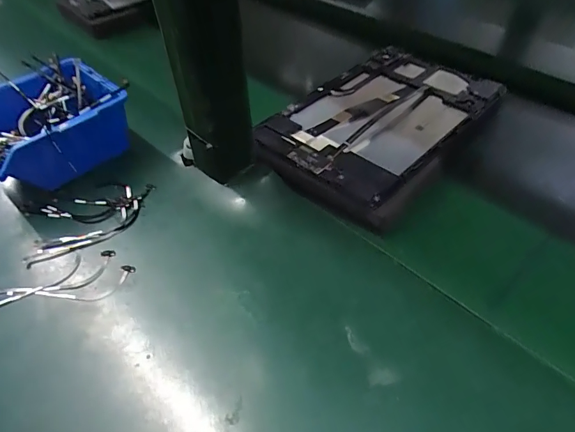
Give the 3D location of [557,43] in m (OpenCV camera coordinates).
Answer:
(0.518, -0.330, 0.769)

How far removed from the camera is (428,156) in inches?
13.88

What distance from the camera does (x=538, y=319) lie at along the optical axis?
267mm

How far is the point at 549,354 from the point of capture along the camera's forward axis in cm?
24.9

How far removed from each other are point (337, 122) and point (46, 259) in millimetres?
279

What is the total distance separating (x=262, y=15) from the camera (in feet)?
2.33

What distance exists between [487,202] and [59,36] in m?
0.71

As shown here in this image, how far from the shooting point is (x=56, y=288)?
0.970 ft

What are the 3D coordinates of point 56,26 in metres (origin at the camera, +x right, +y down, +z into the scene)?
(-0.389, -0.319, 0.676)

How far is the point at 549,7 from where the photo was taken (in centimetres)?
70.7

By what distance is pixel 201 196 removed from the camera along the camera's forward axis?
1.168 feet

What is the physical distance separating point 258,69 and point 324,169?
75.6cm

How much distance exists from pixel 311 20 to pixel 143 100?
0.49 metres

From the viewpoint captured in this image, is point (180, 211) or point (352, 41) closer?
point (180, 211)

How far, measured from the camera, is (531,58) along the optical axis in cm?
78.6

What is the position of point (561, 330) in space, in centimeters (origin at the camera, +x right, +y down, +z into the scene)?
(17.9, 7.5, 26.3)

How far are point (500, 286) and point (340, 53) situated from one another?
2.901 ft

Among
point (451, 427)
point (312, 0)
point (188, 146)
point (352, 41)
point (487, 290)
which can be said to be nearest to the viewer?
point (451, 427)

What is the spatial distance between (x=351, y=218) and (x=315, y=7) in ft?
1.88

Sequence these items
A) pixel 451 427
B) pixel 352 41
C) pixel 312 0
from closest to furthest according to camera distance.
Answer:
1. pixel 451 427
2. pixel 312 0
3. pixel 352 41

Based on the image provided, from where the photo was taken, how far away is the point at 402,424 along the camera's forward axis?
227mm

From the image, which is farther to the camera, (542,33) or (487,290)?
(542,33)

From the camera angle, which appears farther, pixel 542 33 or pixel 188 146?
pixel 542 33
